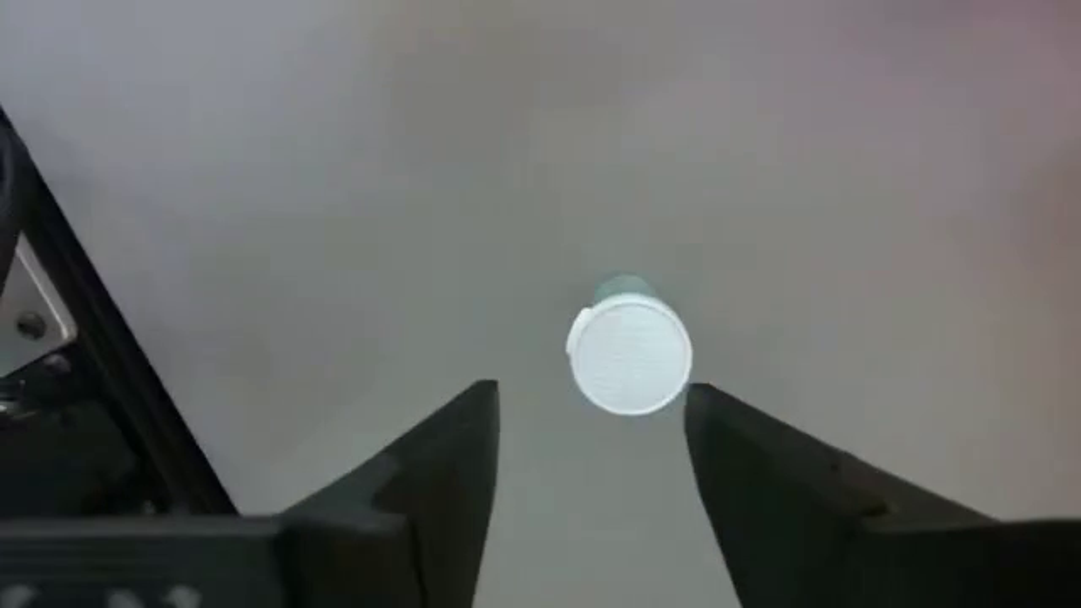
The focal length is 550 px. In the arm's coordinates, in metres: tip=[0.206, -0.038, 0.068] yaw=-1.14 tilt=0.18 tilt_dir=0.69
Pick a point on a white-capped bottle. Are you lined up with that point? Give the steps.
White-capped bottle: at (629, 353)
Going straight down, the gripper lands at: (592, 378)
Offset right in the picture ≈ 0.008 m
Offset up in the picture ≈ 0.005 m
Picture right, in the arm's axes = (cos(yaw), sin(yaw)) = (cos(-1.14), sin(-1.14)) = (0.418, -0.909)
Picture up, in the arm's axes = (-sin(yaw), cos(yaw)) = (0.909, 0.418)
Move = offset right × picture right + offset up × picture up = 0.008 × (0.418, -0.909) + 0.005 × (0.909, 0.418) = (0.008, -0.005) m
Target = tip + move = (0.206, -0.038) + (0.008, -0.005) = (0.214, -0.043) m
Distance to move = √(0.008² + (-0.005)²) = 0.009 m
Lined up (within 0.02 m)? 0.009 < 0.02, so yes
